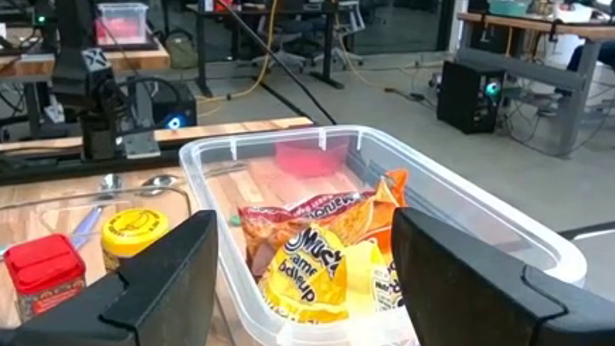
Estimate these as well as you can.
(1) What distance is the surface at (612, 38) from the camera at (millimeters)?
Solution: 2900 millimeters.
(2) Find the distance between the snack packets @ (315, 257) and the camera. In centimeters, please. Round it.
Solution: 28 centimeters.
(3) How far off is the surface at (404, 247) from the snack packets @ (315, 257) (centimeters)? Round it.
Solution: About 17 centimeters, straight-line.
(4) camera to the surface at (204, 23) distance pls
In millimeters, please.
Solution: I'd estimate 4249 millimeters.
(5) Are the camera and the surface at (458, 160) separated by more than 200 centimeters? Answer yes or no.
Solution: yes
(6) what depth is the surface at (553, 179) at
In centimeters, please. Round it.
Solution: That's 281 centimeters.
